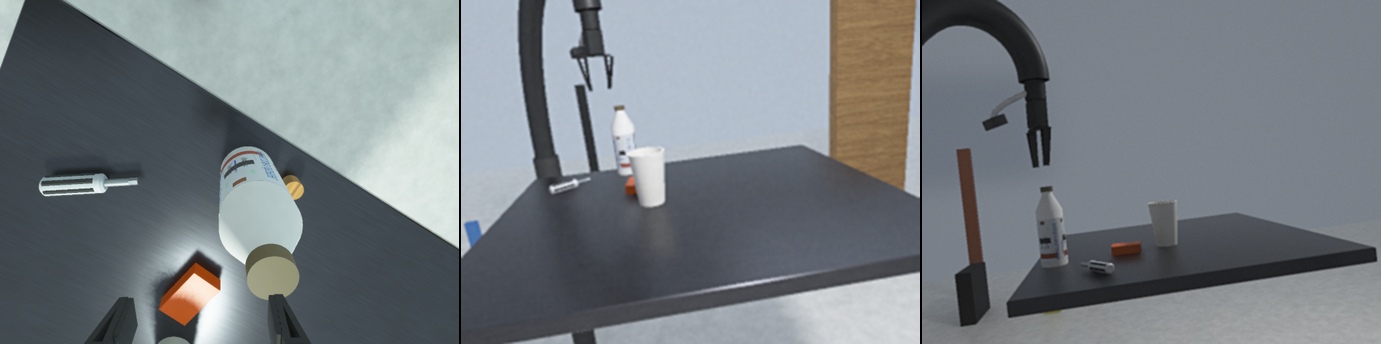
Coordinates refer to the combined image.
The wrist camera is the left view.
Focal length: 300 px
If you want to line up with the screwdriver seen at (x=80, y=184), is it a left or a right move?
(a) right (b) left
(b) left
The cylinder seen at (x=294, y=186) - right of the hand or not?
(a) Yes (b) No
(a) Yes
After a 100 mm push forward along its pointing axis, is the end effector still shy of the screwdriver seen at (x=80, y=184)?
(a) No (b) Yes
(b) Yes
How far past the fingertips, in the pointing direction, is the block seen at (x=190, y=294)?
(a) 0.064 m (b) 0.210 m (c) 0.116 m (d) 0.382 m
(b) 0.210 m
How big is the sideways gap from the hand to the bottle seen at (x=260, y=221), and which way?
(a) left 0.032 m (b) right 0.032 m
(b) right 0.032 m
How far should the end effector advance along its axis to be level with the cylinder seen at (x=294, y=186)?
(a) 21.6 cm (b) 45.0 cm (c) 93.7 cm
(a) 21.6 cm
